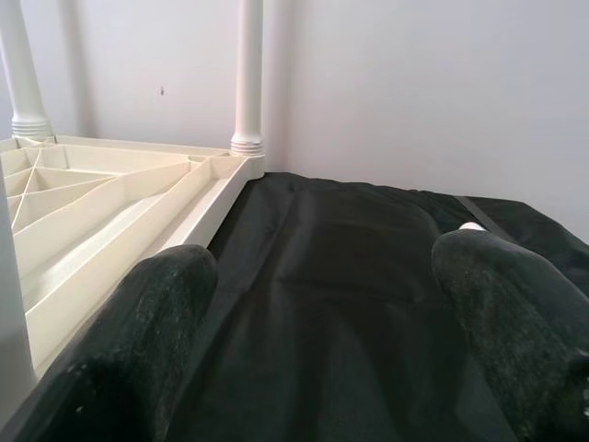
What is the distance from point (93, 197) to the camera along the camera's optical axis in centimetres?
35.3

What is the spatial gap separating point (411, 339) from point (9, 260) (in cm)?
24.0

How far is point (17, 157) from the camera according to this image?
480 millimetres

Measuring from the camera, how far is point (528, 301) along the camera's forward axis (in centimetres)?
6.5

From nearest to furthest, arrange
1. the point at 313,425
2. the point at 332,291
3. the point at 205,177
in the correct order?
the point at 313,425 < the point at 332,291 < the point at 205,177

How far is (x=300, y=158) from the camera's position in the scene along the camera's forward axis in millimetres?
645

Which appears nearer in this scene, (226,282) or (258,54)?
(226,282)

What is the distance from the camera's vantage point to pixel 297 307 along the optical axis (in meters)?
0.285

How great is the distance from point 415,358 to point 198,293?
206mm

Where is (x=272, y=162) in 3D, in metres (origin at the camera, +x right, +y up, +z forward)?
(-0.036, 0.093, 0.655)

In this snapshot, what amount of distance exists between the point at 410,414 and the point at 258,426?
0.281ft

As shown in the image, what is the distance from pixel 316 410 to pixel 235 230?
0.231 meters

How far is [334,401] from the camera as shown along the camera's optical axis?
0.690ft

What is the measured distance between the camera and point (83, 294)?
0.230 m

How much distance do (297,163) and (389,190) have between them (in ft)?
0.562

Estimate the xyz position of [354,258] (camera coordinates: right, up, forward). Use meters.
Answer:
(0.061, -0.043, 0.365)

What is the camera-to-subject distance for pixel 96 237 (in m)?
0.350

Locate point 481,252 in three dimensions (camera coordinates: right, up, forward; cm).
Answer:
(4.2, -0.8, 8.1)

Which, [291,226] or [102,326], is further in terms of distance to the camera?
[291,226]

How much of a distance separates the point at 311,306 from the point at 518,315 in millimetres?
228

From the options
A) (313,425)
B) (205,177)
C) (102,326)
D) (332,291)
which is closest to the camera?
(102,326)

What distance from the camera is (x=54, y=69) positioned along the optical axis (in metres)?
0.641

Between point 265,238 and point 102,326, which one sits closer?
point 102,326
